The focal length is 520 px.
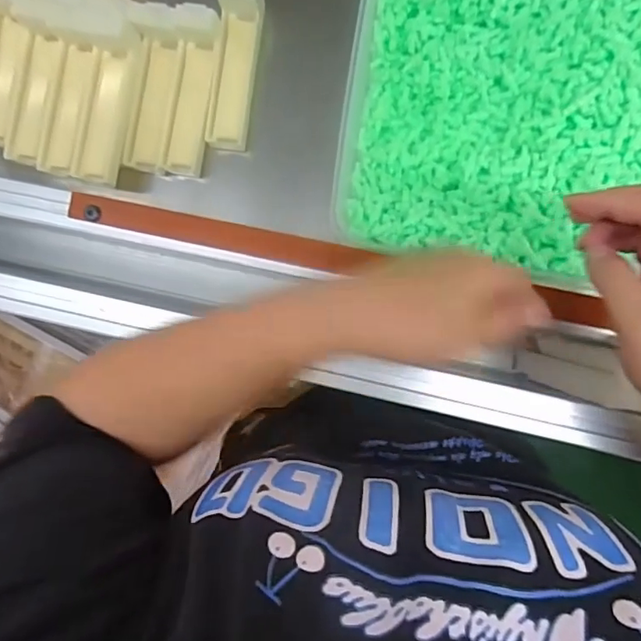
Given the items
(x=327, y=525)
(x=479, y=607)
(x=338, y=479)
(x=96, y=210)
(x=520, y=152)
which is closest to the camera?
(x=479, y=607)

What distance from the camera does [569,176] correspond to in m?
0.401

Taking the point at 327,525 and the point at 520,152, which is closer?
the point at 327,525

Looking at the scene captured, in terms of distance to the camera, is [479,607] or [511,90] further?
[511,90]

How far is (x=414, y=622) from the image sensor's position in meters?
0.199

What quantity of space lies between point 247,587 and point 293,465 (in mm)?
76

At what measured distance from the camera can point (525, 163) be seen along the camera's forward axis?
416 millimetres

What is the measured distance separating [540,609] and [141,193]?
1.687ft

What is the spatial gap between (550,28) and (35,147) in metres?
0.452

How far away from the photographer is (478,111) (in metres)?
0.434

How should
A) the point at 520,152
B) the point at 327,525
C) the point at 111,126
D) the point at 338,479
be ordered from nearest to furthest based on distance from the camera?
the point at 327,525, the point at 338,479, the point at 520,152, the point at 111,126

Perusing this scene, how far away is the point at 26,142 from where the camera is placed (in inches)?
18.74

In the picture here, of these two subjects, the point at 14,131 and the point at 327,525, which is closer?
the point at 327,525

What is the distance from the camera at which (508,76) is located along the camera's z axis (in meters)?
0.420

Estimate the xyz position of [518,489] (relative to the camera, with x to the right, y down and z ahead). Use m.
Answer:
(0.107, 0.091, 0.284)

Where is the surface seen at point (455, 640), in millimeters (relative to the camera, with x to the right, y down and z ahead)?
(51, 120, 196)

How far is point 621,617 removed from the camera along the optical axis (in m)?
0.213

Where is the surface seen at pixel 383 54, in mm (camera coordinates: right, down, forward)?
(52, -224, 437)

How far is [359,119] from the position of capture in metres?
0.439

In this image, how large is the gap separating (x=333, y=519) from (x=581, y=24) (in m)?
0.397

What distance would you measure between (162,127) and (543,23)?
33.4cm

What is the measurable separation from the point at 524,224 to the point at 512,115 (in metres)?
0.093

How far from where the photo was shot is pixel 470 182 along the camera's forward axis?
43.0 cm
